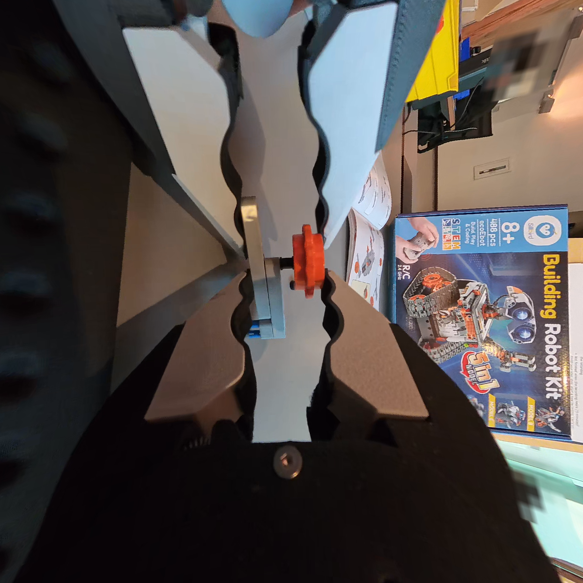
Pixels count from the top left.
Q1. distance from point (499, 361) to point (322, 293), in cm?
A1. I get 36.9 cm.

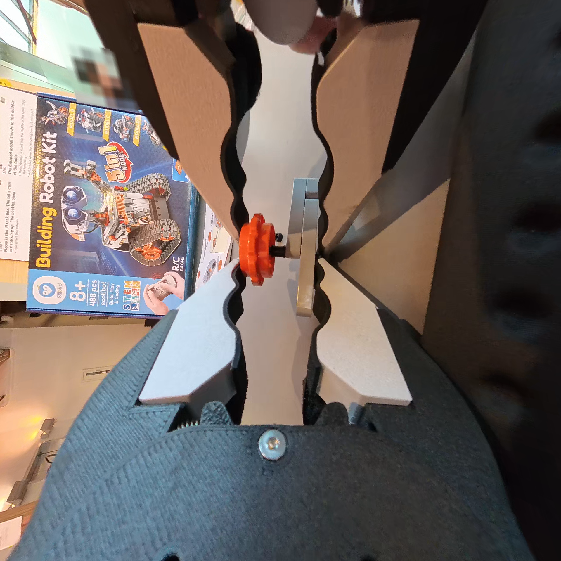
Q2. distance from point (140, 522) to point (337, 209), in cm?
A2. I get 10.9 cm.

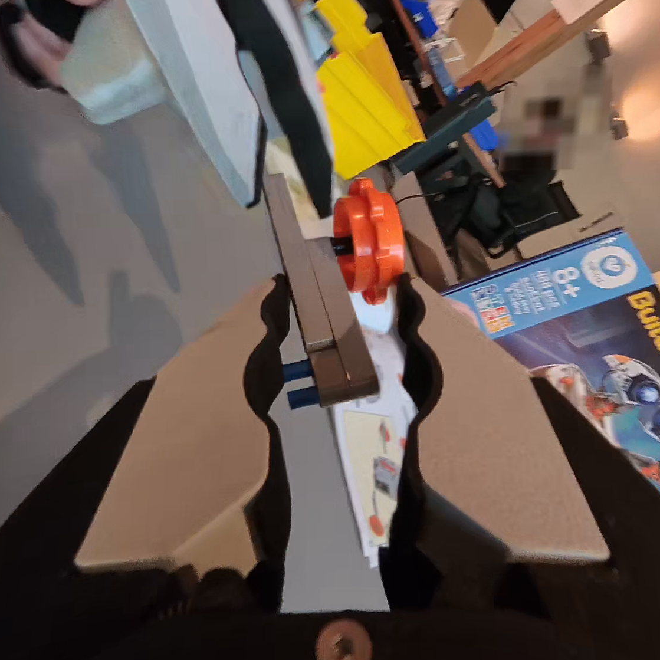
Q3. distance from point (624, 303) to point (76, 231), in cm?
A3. I get 43.0 cm.

